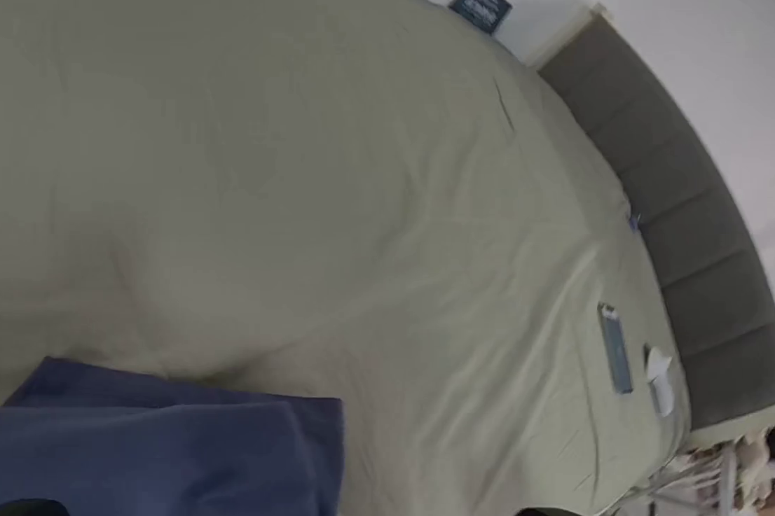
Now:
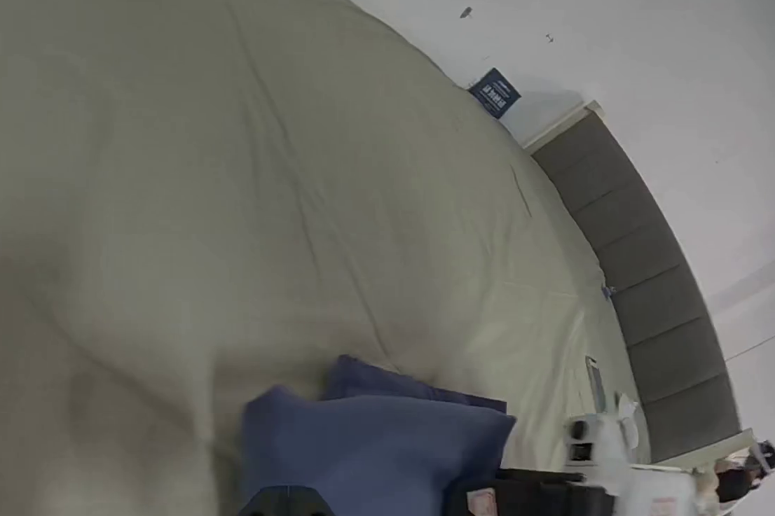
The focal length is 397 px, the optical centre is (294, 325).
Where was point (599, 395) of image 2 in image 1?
[618, 352]
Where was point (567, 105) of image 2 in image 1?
[569, 11]
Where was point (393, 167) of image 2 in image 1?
[246, 101]
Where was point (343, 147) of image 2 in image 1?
[159, 95]
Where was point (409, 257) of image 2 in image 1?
[233, 210]
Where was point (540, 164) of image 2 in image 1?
[547, 80]
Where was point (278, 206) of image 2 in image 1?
[27, 194]
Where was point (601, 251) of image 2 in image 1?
[625, 174]
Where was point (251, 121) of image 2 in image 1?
[28, 106]
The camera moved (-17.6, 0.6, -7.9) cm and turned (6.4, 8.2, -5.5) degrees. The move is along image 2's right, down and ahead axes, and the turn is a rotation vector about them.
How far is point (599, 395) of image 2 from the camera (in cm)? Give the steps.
Match in image 1: (618, 352)
Lens distortion: too large to triangulate
Estimated depth: about 62.0 cm
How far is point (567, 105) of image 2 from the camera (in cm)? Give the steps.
Match in image 1: (569, 11)
Lens distortion: too large to triangulate
Estimated depth: about 108.5 cm
